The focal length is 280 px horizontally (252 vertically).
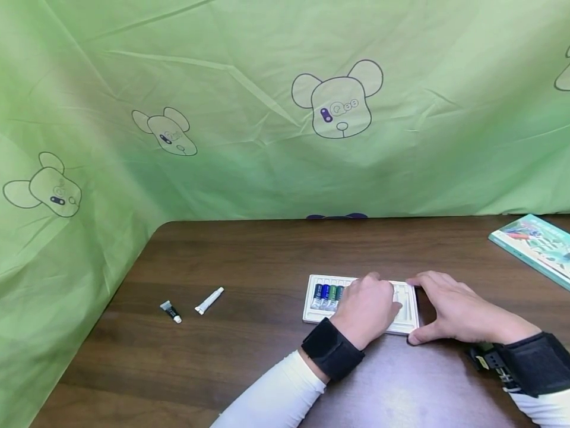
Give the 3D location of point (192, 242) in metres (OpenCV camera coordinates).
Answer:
(-0.230, 0.080, 0.683)

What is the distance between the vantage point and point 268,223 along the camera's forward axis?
0.689 m

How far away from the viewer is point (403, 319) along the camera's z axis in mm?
449

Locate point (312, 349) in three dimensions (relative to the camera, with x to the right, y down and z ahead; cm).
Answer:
(3.4, 19.3, 35.3)

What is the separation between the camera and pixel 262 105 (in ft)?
1.365

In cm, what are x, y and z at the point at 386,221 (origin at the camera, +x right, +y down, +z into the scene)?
(22.7, 1.8, 62.3)

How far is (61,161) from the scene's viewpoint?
485mm

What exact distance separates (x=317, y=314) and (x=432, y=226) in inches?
12.69

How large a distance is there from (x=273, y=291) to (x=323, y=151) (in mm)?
309

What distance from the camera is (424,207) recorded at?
571 millimetres

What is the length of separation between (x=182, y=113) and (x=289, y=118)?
18.8 cm

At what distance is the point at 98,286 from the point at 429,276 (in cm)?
60.7

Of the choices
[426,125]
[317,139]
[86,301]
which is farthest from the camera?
[86,301]

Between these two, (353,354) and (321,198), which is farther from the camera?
(321,198)

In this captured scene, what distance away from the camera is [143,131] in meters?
0.523

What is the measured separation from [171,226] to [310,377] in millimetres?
560

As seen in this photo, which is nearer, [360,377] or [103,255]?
[360,377]

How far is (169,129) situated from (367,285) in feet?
1.489

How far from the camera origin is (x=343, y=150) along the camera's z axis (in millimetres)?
456

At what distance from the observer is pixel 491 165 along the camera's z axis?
468 millimetres

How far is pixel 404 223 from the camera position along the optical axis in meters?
0.606

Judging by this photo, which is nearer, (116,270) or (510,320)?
(510,320)

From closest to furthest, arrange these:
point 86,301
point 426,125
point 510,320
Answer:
1. point 510,320
2. point 426,125
3. point 86,301
